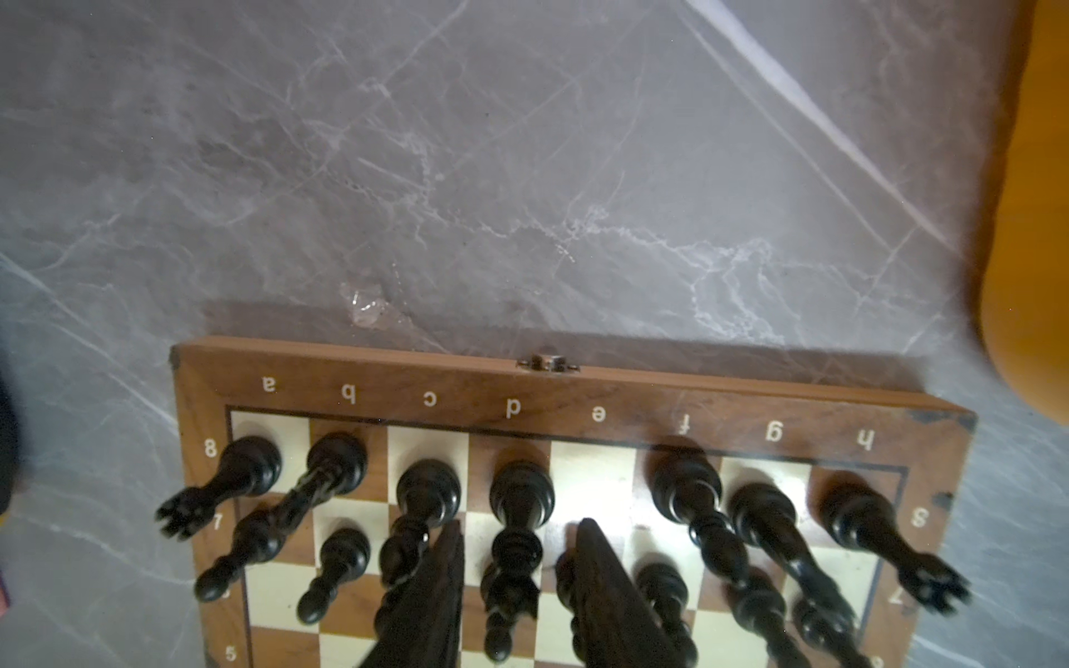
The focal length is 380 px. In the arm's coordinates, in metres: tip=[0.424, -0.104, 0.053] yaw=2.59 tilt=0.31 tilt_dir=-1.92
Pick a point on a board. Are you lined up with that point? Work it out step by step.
Board: at (476, 413)
Going straight down, the gripper lands at: (521, 514)
Gap right in the image ≈ -0.015 m
Gap up in the image ≈ 0.024 m
Image right, in the arm's axes = (cos(yaw), sin(yaw)) = (cos(2.59), sin(2.59)) = (-0.852, 0.524)
Image up, in the arm's axes = (-sin(yaw), cos(yaw)) = (-0.524, -0.852)
Move = gap right · image right + gap up · image up = -0.015 · (-0.852, 0.524) + 0.024 · (-0.524, -0.852) = (0.000, -0.028) m
New position = tip + move = (0.424, -0.104) + (0.000, -0.028) = (0.424, -0.132) m
Distance to move = √(0.000² + (-0.028)²) = 0.028 m
Lined up (within 0.02 m)? 0.028 ≥ 0.02, so no
